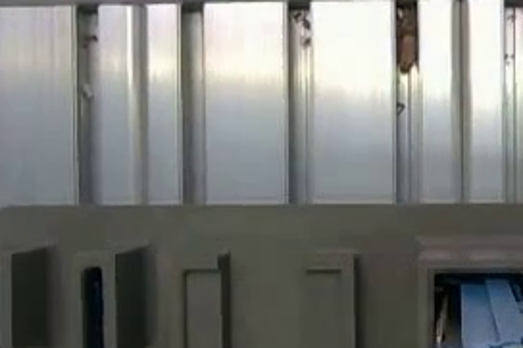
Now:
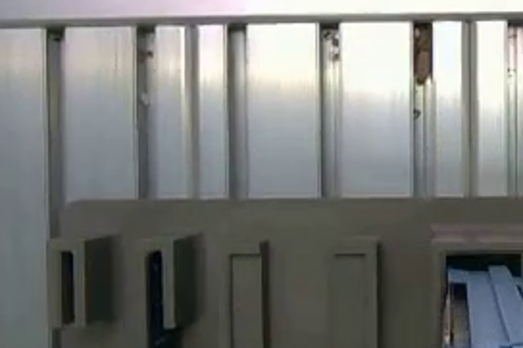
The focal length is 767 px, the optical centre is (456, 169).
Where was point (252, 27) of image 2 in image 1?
[210, 7]
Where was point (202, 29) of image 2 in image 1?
[152, 9]
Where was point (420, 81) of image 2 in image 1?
[404, 70]
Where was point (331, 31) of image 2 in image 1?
[302, 12]
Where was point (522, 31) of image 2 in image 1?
[521, 11]
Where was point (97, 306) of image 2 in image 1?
[26, 331]
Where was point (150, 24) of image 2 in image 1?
[93, 3]
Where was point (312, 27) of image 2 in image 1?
[279, 7]
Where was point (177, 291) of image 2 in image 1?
[120, 313]
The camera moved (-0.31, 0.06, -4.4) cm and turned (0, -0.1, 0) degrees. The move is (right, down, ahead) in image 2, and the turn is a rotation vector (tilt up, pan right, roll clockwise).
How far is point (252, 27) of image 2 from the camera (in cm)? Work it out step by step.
Same point in image 1: (210, 7)
Lens distortion: small
Without the rotation = (210, 7) rotated by (0, 0.1, 0) degrees = (211, 7)
Disparity in x = 211 - 252 = -41 px
Pixels from centre = 211 - 456 = -245 px
Depth = (focal length * move right - pixels from centre * move ahead) / disparity = (767 * (-0.31) - (-245) * (-4.4)) / (-41) = (-237.77 - 1078) / (-41) = -1315.77 / (-41) = 32.1 cm
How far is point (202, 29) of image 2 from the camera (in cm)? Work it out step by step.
Same point in image 1: (152, 9)
Lens distortion: small
Without the rotation = (152, 9) rotated by (0, 0.1, 0) degrees = (154, 9)
Disparity in x = 154 - 202 = -48 px
Pixels from centre = 154 - 456 = -302 px
Depth = (focal length * move right - pixels from centre * move ahead) / disparity = (767 * (-0.31) - (-302) * (-4.4)) / (-48) = (-237.77 - 1328.8) / (-48) = -1566.57 / (-48) = 32.6 cm
